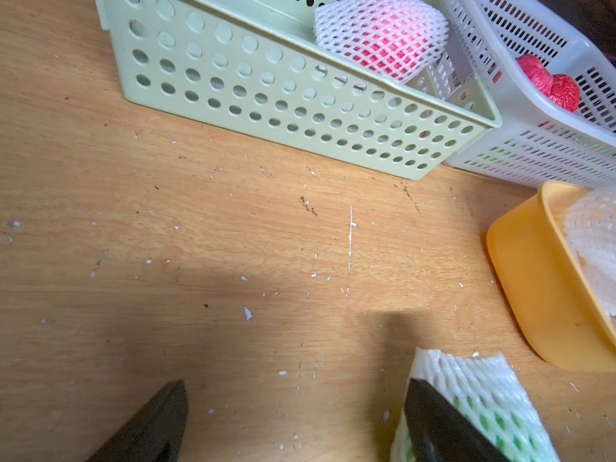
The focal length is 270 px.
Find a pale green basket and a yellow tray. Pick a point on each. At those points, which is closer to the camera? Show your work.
Pale green basket: pixel (230, 65), depth ~ 16.4 cm
Yellow tray: pixel (567, 328), depth ~ 21.0 cm
Comparison: 16.4 < 21.0
Closer to the camera: pale green basket
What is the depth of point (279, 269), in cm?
18.5
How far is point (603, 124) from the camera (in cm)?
39.3
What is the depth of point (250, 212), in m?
0.194
